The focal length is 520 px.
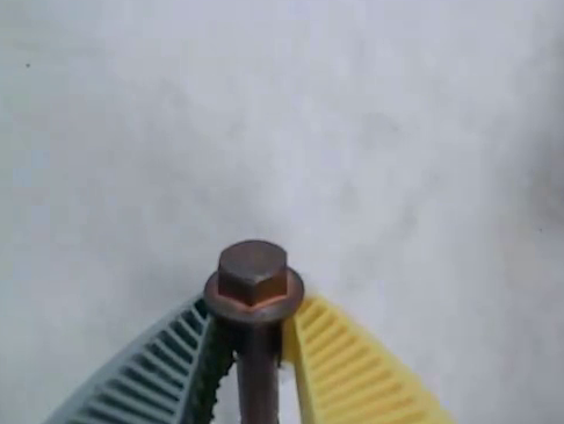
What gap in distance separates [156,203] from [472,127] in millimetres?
97

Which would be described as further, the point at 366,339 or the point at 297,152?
the point at 297,152

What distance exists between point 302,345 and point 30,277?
98 millimetres

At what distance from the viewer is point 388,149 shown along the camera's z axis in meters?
0.157

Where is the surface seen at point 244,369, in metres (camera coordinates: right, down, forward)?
(-0.009, 0.037, 0.122)

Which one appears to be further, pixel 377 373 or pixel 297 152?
pixel 297 152

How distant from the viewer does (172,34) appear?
6.22 inches

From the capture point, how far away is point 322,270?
15.8 cm

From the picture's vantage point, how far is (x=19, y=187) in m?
0.160

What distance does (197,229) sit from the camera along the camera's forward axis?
15.9 centimetres

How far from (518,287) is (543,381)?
0.029 m

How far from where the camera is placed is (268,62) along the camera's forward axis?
0.516ft

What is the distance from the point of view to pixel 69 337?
0.525 feet

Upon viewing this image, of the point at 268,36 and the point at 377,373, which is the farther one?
the point at 268,36

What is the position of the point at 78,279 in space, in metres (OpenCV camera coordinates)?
(-0.062, 0.021, 0.160)

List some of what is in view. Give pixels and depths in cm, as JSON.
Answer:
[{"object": "copper bolt", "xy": [252, 275], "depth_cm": 11.0}]

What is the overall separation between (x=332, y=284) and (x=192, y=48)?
0.083m

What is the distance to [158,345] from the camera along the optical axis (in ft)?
0.340
